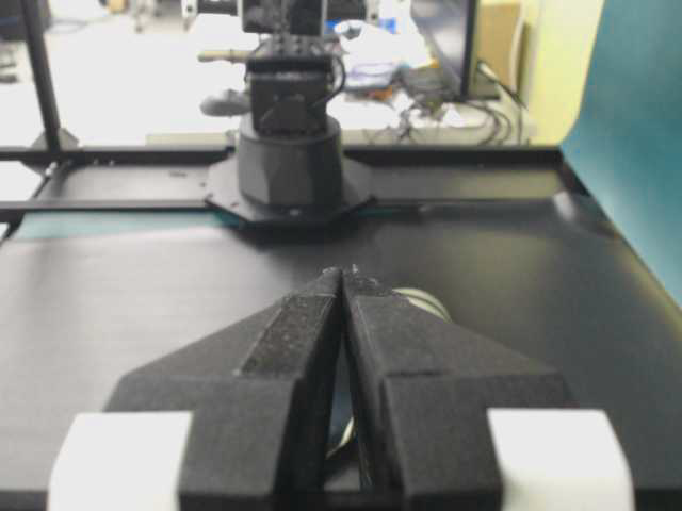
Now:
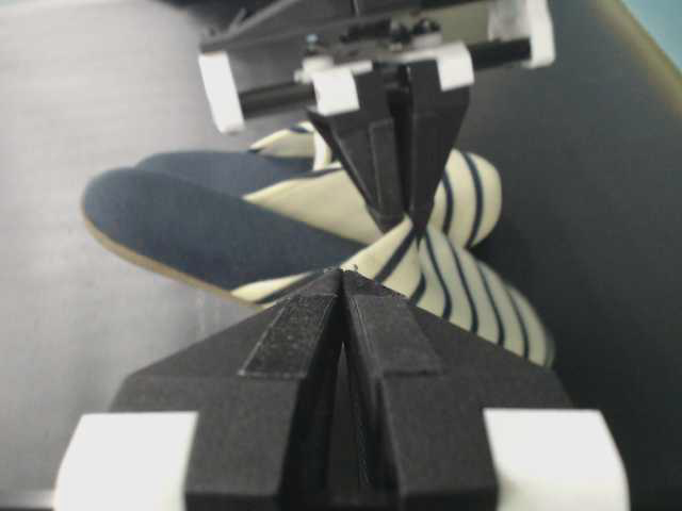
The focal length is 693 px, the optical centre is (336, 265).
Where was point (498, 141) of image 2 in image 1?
hidden
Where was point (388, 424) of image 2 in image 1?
on the gripper
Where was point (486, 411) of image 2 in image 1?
on the gripper
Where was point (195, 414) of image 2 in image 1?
on the gripper
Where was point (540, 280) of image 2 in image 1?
out of view
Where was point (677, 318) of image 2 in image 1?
out of view
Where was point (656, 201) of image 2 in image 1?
out of view
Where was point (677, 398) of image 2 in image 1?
out of view
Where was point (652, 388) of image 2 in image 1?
out of view
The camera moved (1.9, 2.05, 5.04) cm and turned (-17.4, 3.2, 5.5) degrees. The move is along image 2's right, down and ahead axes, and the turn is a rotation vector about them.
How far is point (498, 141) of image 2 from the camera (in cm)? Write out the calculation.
Same point in image 1: hidden, so can't triangulate
Estimated depth ≈ 48.5 cm
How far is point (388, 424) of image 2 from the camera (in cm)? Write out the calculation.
Same point in image 1: it moves with the camera, so can't triangulate
Estimated depth ≈ 6.2 cm
